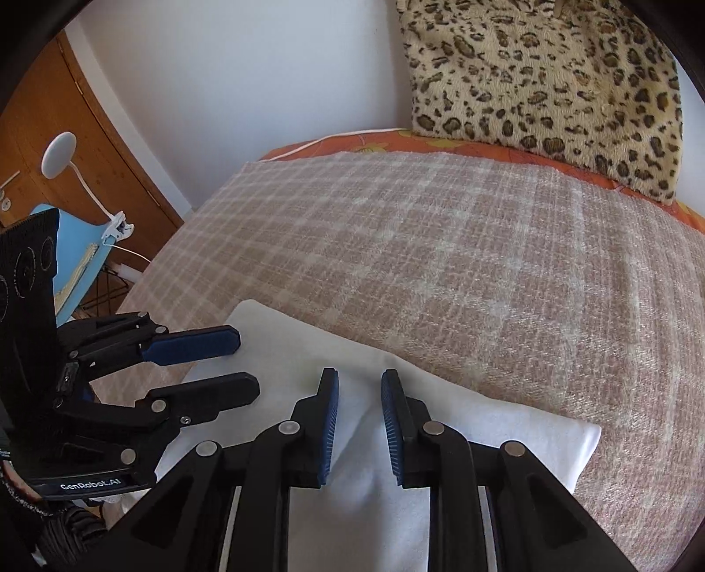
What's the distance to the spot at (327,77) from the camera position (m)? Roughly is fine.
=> 0.37 meters.
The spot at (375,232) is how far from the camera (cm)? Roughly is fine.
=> 20 centimeters.
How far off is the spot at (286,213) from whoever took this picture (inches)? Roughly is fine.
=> 10 inches.
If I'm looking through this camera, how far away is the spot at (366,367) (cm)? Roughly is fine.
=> 12 centimeters.
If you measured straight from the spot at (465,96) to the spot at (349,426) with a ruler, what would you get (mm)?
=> 350 millimeters.
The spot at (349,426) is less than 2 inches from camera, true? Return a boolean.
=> False
